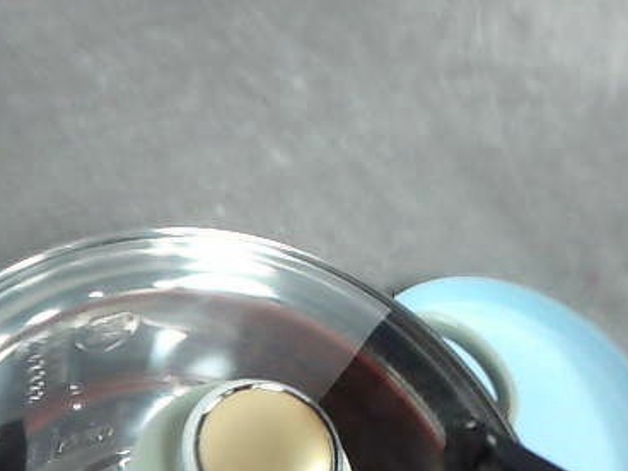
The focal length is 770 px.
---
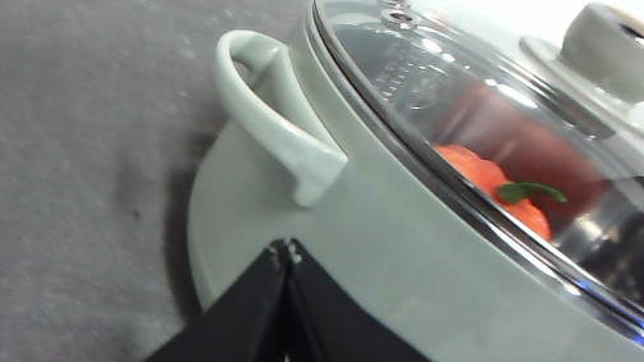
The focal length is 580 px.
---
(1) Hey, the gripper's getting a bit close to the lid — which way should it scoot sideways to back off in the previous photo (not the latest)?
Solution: right
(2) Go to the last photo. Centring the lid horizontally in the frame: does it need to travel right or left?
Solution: left
